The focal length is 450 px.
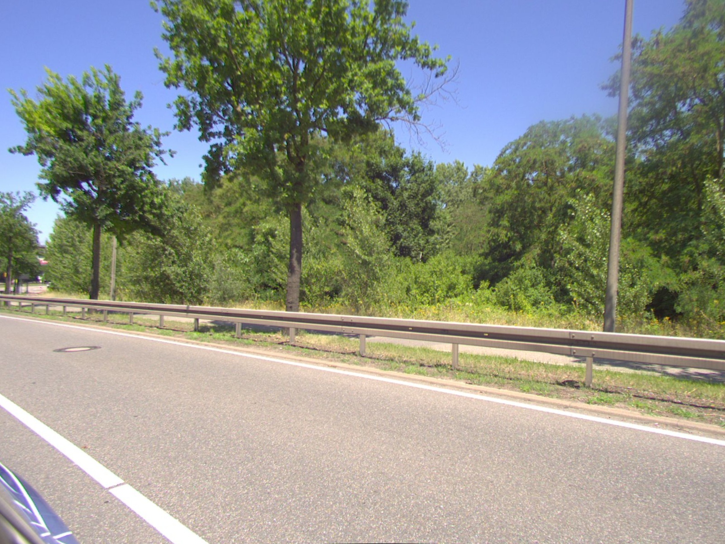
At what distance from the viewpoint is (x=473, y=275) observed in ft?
75.2

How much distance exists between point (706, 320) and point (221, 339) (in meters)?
11.6

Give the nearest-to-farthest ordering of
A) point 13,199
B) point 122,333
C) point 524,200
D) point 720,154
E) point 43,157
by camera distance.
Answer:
point 122,333
point 720,154
point 43,157
point 524,200
point 13,199

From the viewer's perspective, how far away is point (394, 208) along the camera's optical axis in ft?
88.6

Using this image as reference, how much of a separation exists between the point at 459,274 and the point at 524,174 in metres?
7.90

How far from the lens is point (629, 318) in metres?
10.2

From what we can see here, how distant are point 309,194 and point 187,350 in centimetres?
419

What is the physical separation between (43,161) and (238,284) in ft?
35.6

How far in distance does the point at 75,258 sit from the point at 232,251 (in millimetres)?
16132

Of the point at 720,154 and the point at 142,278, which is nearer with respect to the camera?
the point at 720,154

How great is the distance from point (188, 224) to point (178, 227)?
0.53 m

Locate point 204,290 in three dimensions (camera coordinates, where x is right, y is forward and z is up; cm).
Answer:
(-891, 2612, -103)

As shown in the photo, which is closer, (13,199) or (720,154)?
(720,154)

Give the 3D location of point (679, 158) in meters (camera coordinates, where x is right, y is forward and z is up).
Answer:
(10.52, 14.48, 3.65)

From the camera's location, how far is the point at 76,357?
896 cm

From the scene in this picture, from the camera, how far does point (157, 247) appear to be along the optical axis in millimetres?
25275

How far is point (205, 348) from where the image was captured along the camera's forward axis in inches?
383

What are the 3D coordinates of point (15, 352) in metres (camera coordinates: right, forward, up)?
(-7.18, 9.74, -1.62)

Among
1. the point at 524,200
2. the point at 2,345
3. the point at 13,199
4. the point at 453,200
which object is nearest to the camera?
the point at 2,345

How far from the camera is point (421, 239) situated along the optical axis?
3091cm

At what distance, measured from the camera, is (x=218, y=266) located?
23.5 meters

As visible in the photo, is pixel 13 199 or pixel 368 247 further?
pixel 13 199

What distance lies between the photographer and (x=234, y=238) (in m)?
33.4
